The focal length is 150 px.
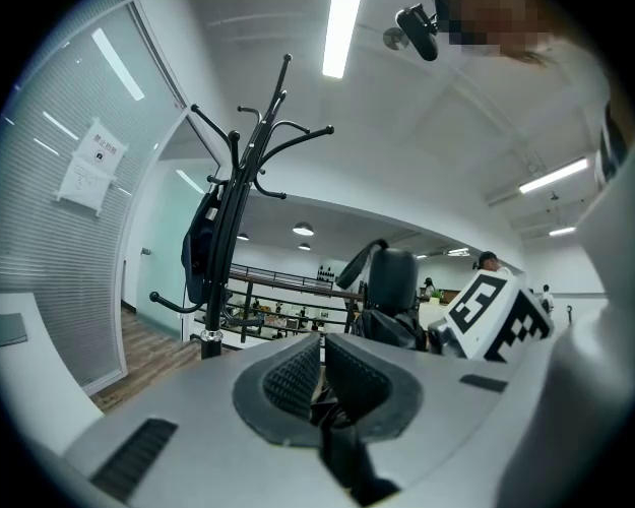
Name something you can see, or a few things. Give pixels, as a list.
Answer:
- dark strap (337,423)
- umbrella (394,291)

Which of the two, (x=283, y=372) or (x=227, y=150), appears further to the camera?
(x=227, y=150)

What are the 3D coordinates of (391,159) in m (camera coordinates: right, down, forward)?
(1.205, -1.559, 2.115)

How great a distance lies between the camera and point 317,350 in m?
0.093

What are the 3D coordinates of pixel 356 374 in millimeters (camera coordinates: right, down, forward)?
(21, 65, 68)

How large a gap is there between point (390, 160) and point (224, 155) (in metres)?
2.474

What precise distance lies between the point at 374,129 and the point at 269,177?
1906mm

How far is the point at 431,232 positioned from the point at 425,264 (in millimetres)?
2638

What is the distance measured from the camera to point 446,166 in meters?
2.230

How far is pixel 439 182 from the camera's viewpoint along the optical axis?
2.233 m

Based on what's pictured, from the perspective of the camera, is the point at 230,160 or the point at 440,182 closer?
the point at 230,160

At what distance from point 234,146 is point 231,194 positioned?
116 mm

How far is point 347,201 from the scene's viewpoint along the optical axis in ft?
6.546

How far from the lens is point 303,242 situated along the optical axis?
12.947 ft

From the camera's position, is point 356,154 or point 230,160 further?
point 356,154

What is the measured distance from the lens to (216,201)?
1.107 feet

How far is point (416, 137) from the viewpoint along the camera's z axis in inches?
76.50

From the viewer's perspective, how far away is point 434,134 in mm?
1743
